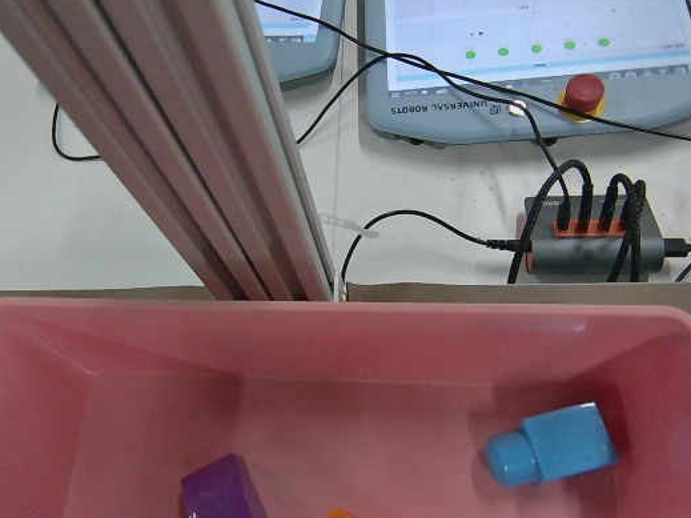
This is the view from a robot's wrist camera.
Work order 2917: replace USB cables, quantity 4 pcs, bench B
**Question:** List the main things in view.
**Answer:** In view are a pink bin, a blue object, a purple object, a bit of something orange, a metal beam, two control tablets, black cables and a hub with cables plugged in.

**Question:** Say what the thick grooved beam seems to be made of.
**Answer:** It seems to be made of metal, probably aluminium.

**Question:** Point x=398, y=204 is how far from the camera?
**Answer:** about 53.0 centimeters

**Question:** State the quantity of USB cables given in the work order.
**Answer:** 4 pcs

**Question:** How far is it from point x=522, y=301 over to the box located at x=111, y=350?
**Answer:** about 23.9 centimeters

**Question:** I want the one farther from the camera, point x=655, y=103 or point x=172, y=410.
**Answer:** point x=655, y=103

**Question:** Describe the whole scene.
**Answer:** A pink bin holding a few colourful objects sits in the foreground, next to a pale work surface. Behind it are two grey-blue control tablets, a small hub with black cables plugged in, and a grooved metal beam that crosses the upper left.

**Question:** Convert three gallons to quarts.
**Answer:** 12 quarts

**Question:** Estimate the camera's range to point x=522, y=301.
**Answer:** about 36.8 centimeters

